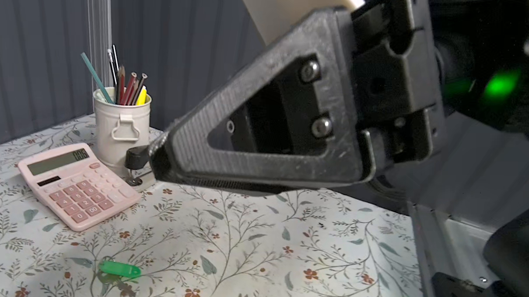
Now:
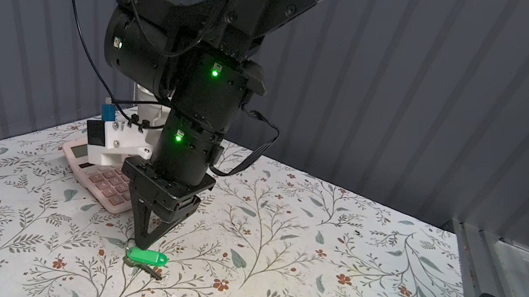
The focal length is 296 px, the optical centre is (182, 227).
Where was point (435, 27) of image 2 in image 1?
hidden
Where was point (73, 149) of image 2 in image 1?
[30, 167]
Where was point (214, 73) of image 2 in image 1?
moved
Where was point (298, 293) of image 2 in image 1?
[268, 293]
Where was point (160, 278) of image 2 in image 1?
[131, 294]
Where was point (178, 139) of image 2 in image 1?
moved
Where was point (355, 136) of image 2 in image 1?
hidden
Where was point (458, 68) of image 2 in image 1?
hidden
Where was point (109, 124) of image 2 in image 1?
moved
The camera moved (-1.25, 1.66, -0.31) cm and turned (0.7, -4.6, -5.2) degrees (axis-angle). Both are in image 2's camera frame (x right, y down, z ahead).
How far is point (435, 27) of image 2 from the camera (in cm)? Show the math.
In image 1: hidden, so can't triangulate
Estimated depth: about 44.7 cm
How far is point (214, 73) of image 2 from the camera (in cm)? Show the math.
In image 1: it moved, so can't triangulate
Estimated depth: about 24.2 cm
